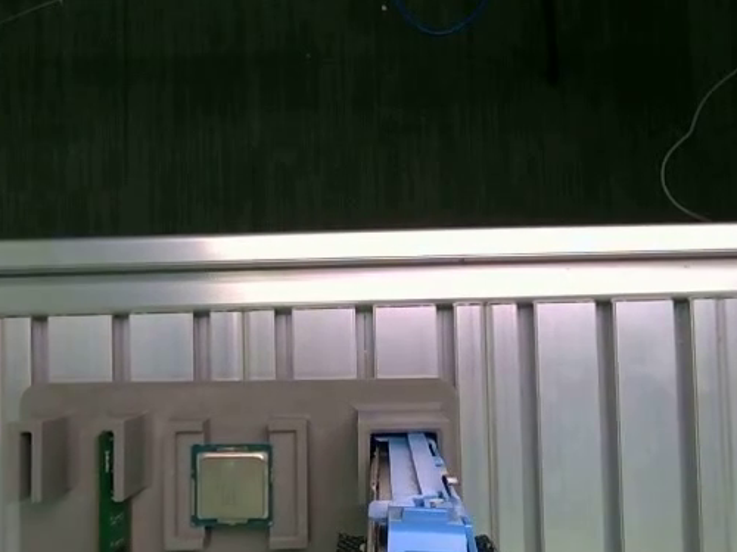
| spatial distance pixel (65, 258) to the processor chip near (232, 485) | 5.4 inches |
| pixel (319, 195) or pixel (646, 365) farther away | pixel (319, 195) |
| distance camera to pixel (697, 271) | 11.4 inches |
| the processor chip near (232, 485) distance to camera | 10.1 inches |
| pixel (666, 520) vs pixel (734, 156) farther | pixel (734, 156) |
| nearest to cam (pixel (65, 258)|pixel (532, 9)) | pixel (65, 258) |
